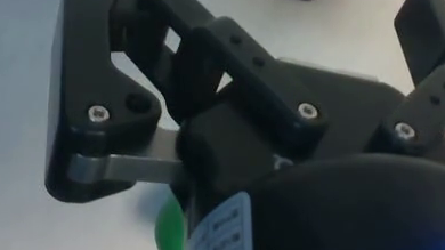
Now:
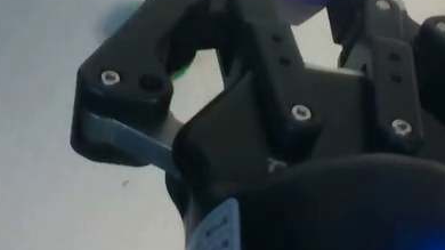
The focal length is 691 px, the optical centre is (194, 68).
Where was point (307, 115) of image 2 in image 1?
moved
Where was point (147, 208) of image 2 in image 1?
out of view
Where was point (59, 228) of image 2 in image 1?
out of view
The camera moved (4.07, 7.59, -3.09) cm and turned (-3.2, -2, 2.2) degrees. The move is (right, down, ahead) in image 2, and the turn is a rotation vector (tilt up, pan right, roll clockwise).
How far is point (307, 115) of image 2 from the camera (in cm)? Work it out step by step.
In image 1: it moved, so can't triangulate
Depth ≈ 13.9 cm
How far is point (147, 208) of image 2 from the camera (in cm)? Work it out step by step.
In image 1: out of view, so can't triangulate
Depth ≈ 53.9 cm
